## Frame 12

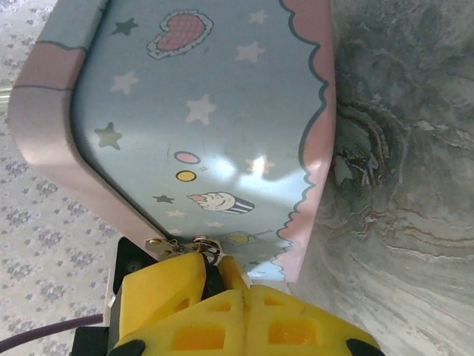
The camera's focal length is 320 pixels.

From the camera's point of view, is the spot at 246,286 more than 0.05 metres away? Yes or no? yes
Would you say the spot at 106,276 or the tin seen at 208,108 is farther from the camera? I think the spot at 106,276.
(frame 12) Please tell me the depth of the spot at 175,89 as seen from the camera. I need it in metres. It's roughly 0.068 metres from the lens.
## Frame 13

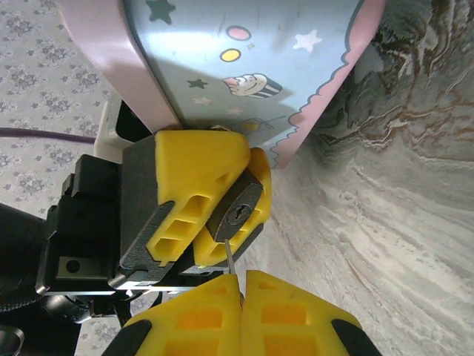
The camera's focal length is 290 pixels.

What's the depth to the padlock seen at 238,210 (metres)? Looks like 0.121 metres.
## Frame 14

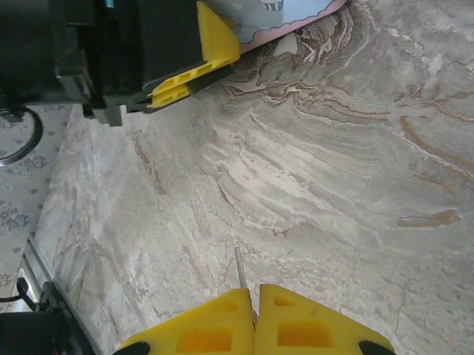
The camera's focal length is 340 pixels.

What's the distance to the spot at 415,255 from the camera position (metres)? Somewhere near 0.138 metres.
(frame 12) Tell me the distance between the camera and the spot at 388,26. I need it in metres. About 0.135 metres.
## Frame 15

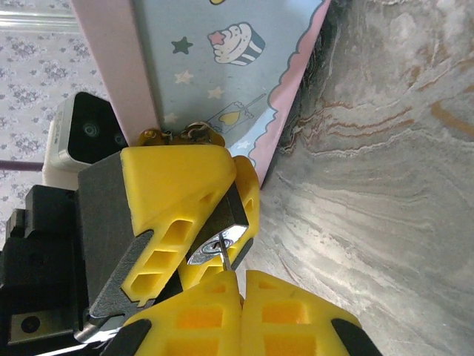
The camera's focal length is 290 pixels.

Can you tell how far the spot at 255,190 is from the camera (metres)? It's roughly 0.115 metres from the lens.
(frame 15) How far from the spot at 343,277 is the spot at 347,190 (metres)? Approximately 0.038 metres.
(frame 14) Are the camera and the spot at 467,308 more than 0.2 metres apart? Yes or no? no
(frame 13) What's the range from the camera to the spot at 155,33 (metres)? Maybe 0.075 metres.
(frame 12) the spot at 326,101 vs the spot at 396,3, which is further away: the spot at 396,3
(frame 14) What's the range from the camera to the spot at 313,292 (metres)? It's roughly 0.171 metres from the lens.
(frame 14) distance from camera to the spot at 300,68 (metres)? Somewhere near 0.213 metres.
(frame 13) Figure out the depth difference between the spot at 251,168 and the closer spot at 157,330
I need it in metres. The spot at 251,168 is farther by 0.063 metres.
